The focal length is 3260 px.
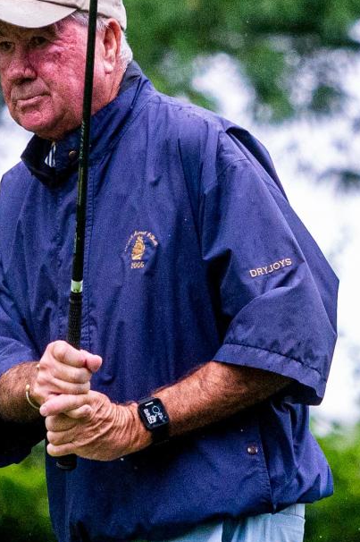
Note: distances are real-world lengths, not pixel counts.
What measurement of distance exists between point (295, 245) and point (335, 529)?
12.2 ft

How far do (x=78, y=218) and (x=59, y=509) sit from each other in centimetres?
58

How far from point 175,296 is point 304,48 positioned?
13.7 ft

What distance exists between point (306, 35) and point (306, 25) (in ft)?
0.18

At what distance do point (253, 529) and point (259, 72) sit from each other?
4073mm

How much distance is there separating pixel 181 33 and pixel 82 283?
3855mm

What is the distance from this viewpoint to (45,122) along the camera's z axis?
544cm

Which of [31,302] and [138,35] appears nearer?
[31,302]

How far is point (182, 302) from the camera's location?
207 inches

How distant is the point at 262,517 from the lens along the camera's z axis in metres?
5.19

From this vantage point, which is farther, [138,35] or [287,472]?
[138,35]

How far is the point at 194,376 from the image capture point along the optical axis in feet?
16.6

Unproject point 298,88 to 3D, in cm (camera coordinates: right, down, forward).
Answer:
(34, -52, 933)

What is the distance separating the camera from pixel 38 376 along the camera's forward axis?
195 inches

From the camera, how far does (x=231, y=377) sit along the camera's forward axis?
5008mm

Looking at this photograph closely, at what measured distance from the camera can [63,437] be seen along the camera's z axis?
16.2ft

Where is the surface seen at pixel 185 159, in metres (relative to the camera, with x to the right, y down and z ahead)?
(0.01, -0.18, 5.32)

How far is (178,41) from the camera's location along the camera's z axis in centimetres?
901

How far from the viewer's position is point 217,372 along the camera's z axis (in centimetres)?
502

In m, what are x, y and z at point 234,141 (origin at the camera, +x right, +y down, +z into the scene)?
(0.09, -0.21, 5.32)

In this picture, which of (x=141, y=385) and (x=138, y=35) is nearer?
(x=141, y=385)
